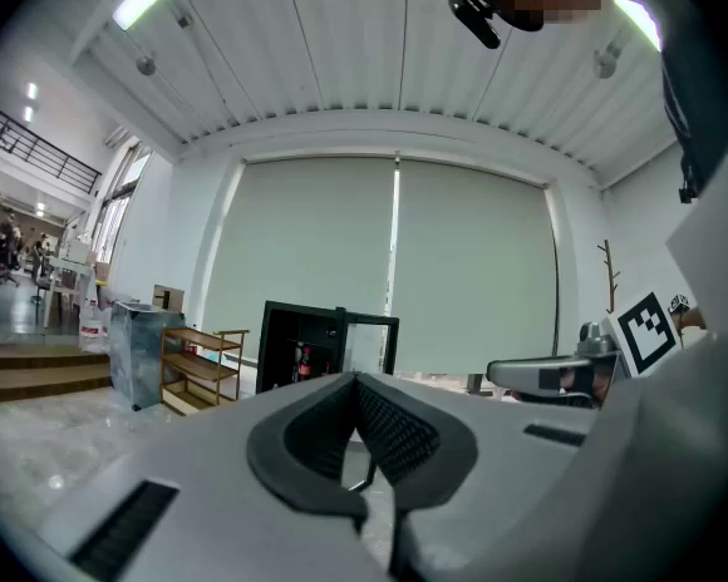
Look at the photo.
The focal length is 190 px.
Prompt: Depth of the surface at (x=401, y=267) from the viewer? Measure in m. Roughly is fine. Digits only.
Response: 1.6

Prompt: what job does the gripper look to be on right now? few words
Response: Possibly fetching a drink from the cabinet

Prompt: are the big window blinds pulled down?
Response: Yes, they're down

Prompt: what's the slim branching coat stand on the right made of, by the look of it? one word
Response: Wood

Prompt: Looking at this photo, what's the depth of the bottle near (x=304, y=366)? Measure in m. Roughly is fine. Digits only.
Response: 0.9

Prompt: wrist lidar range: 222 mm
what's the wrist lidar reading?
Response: It reads 222 mm

